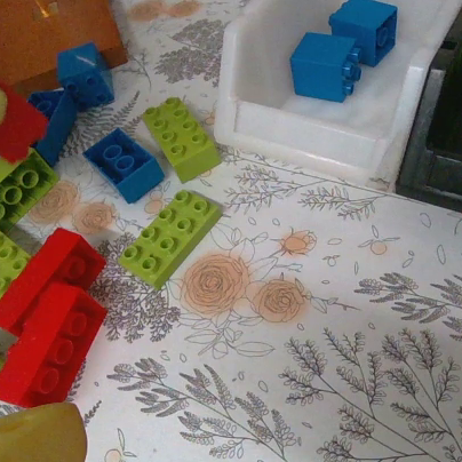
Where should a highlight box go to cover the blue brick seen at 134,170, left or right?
Left.
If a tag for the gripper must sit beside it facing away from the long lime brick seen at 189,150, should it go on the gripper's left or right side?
Right.
